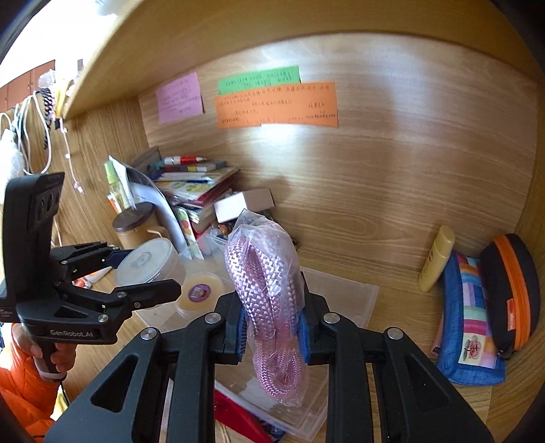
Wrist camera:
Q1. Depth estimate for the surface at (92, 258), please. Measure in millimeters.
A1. It's 147mm away.

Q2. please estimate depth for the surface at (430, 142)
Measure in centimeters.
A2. The surface at (430, 142) sits about 19cm away.

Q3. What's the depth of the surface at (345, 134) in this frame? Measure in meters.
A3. Depth: 0.25m.

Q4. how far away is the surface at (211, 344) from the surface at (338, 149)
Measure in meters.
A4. About 0.27m, straight-line.

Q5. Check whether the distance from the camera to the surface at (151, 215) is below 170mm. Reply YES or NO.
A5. NO.

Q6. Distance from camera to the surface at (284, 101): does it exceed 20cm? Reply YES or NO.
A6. YES.

